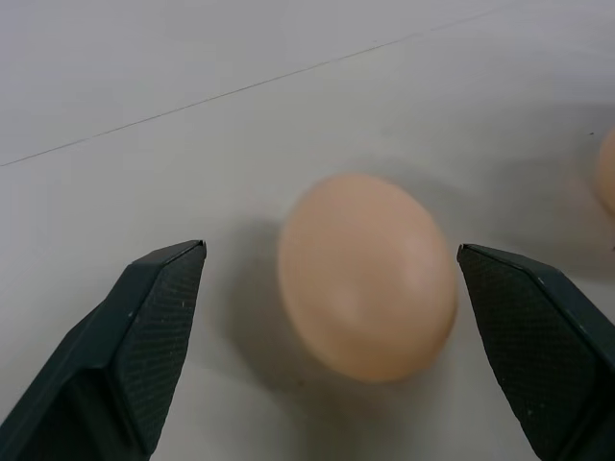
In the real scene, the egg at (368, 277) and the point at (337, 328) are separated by 13 millimetres, point to point.
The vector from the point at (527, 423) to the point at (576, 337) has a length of 22 millimetres.
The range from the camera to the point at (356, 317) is 82 millimetres.
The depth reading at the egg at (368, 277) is 83 millimetres.
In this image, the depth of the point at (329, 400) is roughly 94 millimetres.
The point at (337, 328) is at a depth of 84 millimetres.
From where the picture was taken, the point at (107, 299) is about 66 millimetres away.
